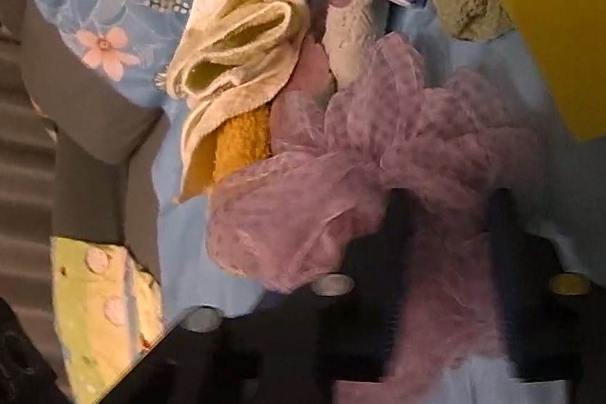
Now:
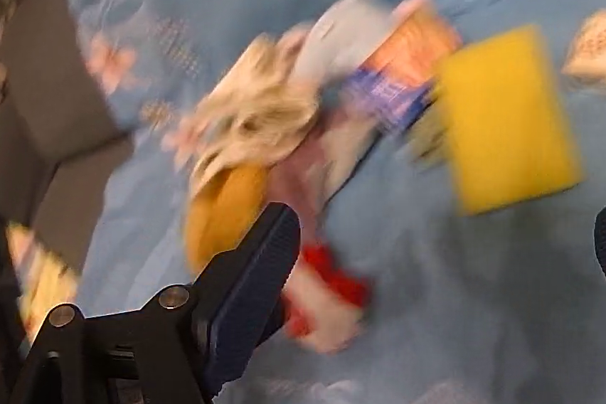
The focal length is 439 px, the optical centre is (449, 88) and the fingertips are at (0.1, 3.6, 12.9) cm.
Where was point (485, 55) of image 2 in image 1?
out of view
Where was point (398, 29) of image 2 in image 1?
out of view
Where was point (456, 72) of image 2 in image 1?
out of view
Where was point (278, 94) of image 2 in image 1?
[245, 6]
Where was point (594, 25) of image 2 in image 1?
out of view
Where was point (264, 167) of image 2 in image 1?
[258, 110]
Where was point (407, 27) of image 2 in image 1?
out of view
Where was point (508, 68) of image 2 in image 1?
out of view
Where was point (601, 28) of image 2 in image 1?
out of view
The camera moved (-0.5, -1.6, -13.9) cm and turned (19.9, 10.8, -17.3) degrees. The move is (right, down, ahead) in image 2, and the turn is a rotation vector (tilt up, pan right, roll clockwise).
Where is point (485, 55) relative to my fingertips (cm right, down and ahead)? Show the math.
Match in image 1: out of view, so can't triangulate
Estimated depth: about 24.7 cm
Right of the camera = (x - centre x) * depth / focal length = (485 - 449) * 24.7 / 439 = 2.0 cm
Down from the camera = (y - centre y) * depth / focal length = (55 - 88) * 24.7 / 439 = -1.9 cm
Offset = (right, down, depth) - fingertips = (2.0, -1.9, 24.7) - (0.1, 3.6, 12.9) = (1.9, -5.5, 11.8) cm
Is that point where the fingertips would close? no
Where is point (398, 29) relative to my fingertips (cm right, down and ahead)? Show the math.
Match in image 1: out of view, so can't triangulate
Estimated depth: about 29.8 cm
Right of the camera = (x - centre x) * depth / focal length = (398 - 449) * 29.8 / 439 = -3.5 cm
Down from the camera = (y - centre y) * depth / focal length = (29 - 88) * 29.8 / 439 = -4.0 cm
Offset = (right, down, depth) - fingertips = (-3.5, -4.0, 29.8) - (0.1, 3.6, 12.9) = (-3.6, -7.6, 16.9) cm
Is that point where the fingertips would close? no
